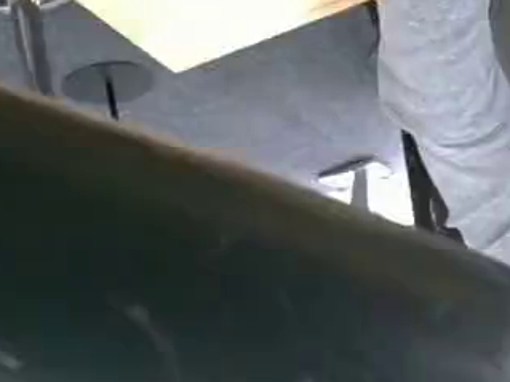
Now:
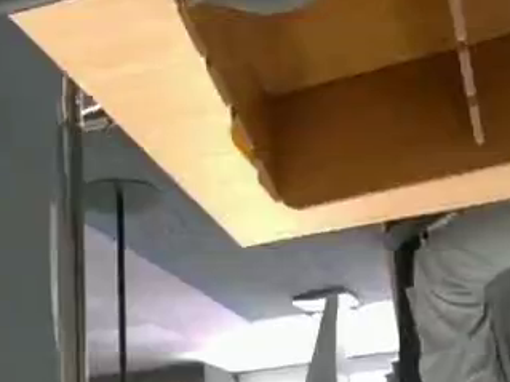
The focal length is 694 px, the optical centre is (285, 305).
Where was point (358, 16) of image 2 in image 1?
out of view
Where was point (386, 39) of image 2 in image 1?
out of view
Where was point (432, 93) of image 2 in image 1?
out of view
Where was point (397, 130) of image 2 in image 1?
out of view
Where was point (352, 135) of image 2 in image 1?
out of view
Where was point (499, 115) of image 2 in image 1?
out of view
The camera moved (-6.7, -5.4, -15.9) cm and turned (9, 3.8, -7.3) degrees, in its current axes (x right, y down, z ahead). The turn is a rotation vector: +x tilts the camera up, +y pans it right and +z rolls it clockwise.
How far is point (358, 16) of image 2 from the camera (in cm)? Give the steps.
In image 1: out of view, so can't triangulate
Depth by eye ~ 31.1 cm
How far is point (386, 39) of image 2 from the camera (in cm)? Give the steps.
In image 1: out of view, so can't triangulate
Depth by eye ~ 32.1 cm
